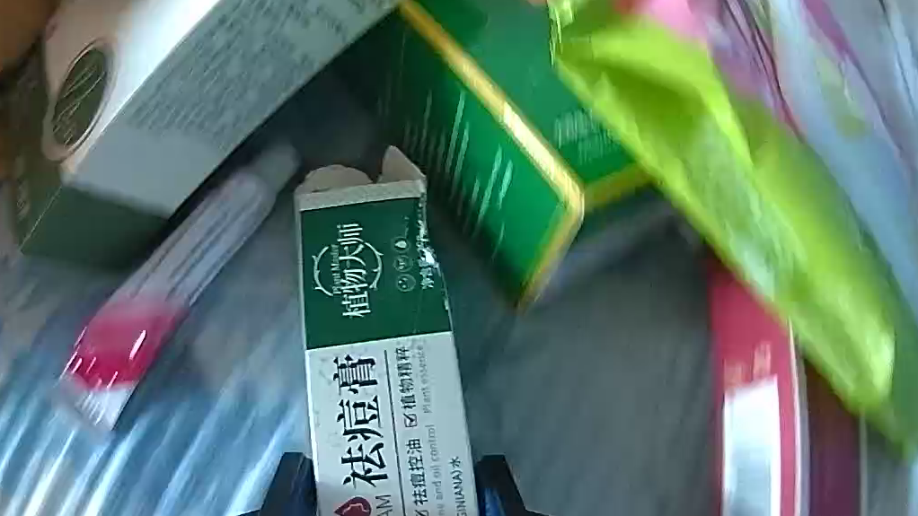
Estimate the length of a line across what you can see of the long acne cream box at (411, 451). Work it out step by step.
Actual span ≈ 3.3 cm
Endpoints: (314, 462), (469, 445)
Span in pixels = √((469 - 314)² + (462 - 445)²) = 156 px
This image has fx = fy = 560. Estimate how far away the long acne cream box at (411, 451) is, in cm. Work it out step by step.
Distance = focal length · actual span / span in pixels = 560 · 3.3 / 156 = 11.8 cm
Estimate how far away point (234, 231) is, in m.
0.150
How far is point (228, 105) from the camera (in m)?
0.126
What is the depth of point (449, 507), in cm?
11.0
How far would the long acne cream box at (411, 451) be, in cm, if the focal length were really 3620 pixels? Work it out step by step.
Distance = focal length · actual span / span in pixels = 3620 · 3.3 / 156 = 76.6 cm
